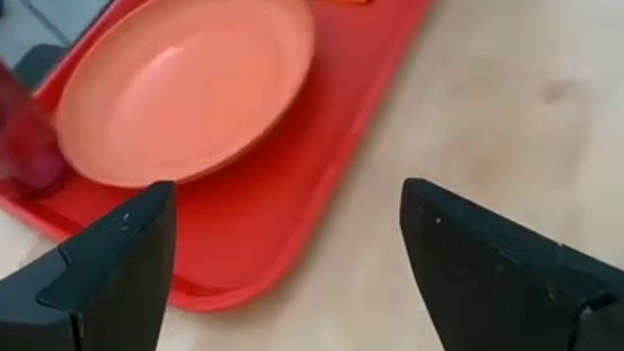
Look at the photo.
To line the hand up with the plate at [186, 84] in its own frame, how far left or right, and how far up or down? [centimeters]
6.5 cm left, 8.5 cm down
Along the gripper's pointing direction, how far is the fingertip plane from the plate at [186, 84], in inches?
15.3 in
